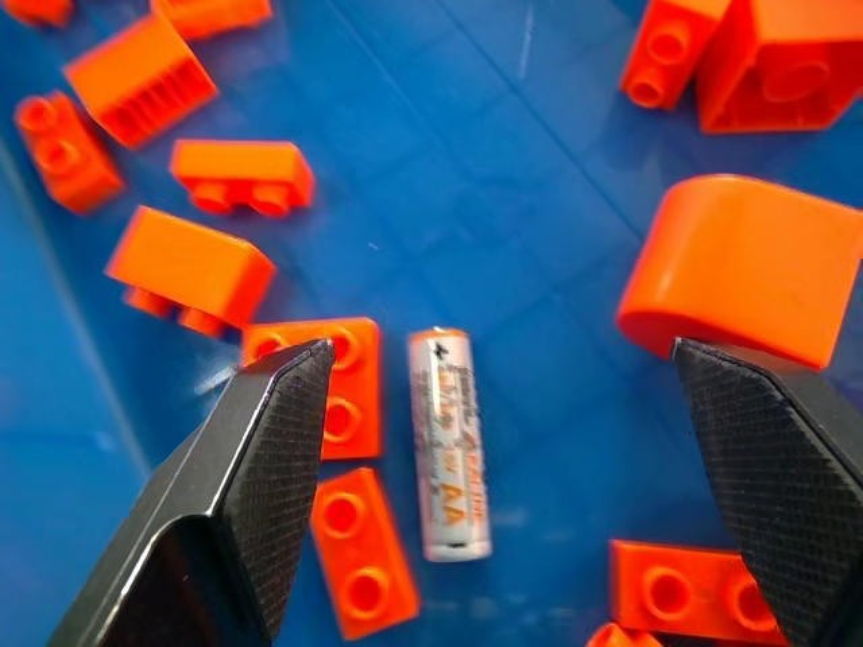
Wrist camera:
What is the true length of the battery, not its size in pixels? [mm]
51
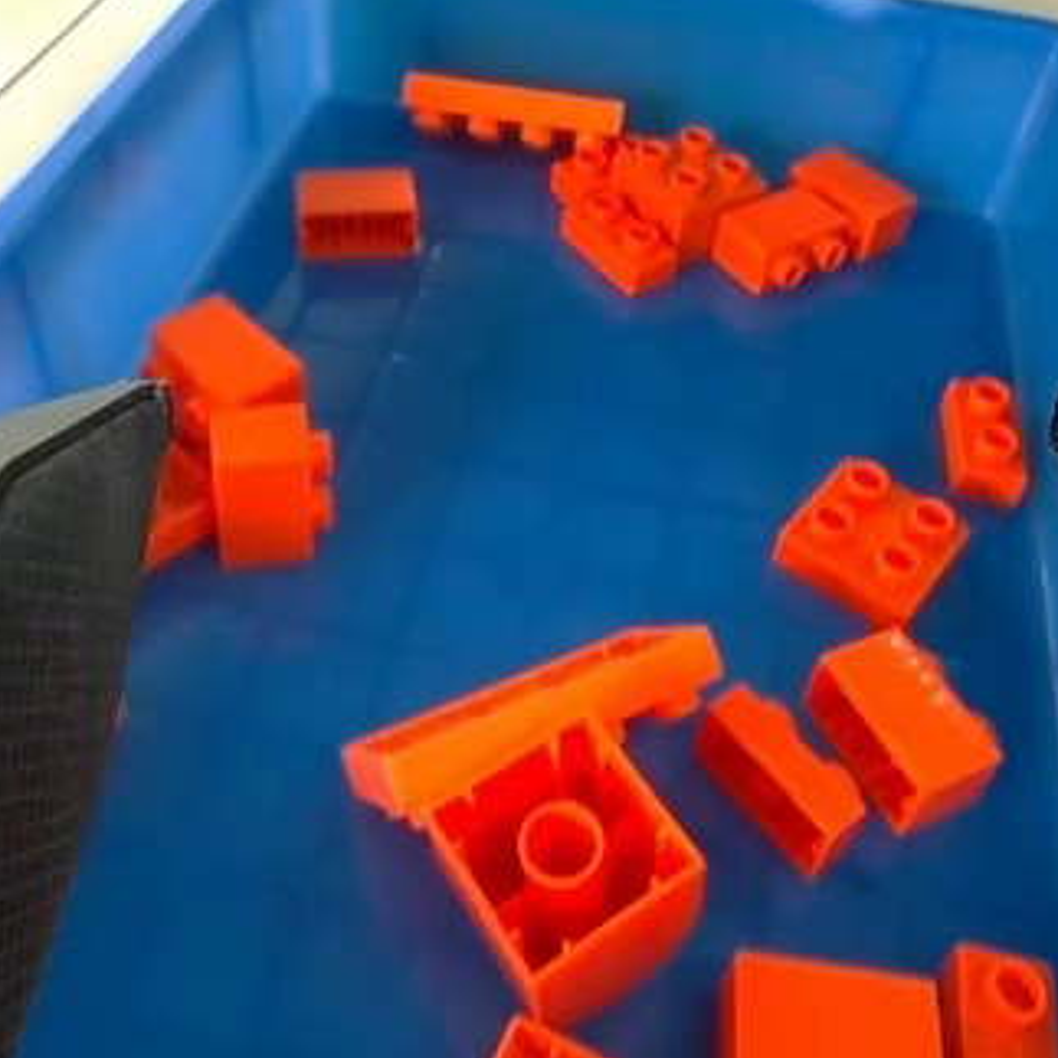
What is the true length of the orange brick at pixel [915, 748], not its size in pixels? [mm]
32
